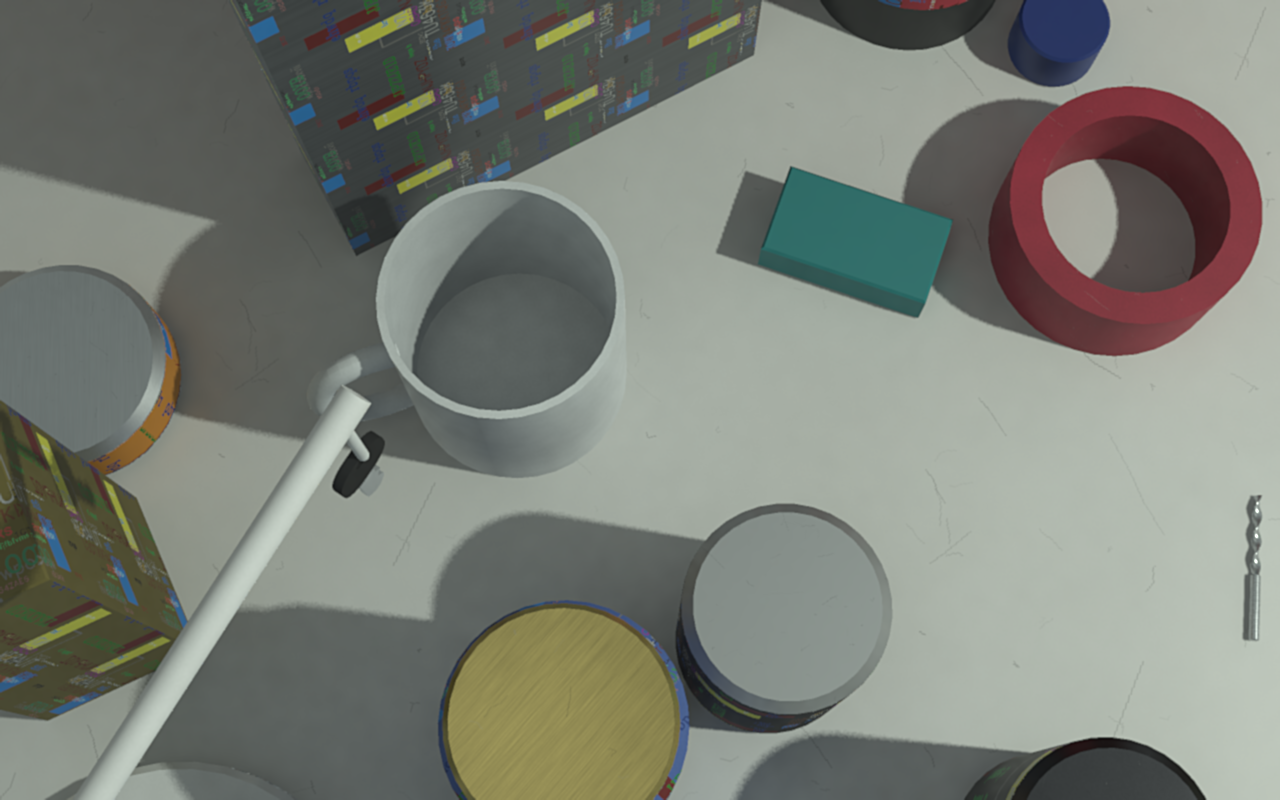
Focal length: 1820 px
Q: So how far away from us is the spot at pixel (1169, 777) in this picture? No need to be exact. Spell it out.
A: Sixty-two centimetres
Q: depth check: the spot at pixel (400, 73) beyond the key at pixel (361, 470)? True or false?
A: True
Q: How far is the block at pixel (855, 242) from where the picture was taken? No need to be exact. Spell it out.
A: Seventy-six centimetres
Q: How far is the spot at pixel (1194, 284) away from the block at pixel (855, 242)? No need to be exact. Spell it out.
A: Fourteen centimetres
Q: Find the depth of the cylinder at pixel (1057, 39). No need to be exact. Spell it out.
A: Seventy-eight centimetres
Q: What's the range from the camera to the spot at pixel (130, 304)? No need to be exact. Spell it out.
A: Seventy-four centimetres
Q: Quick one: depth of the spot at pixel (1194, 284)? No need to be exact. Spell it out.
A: Seventy-three centimetres
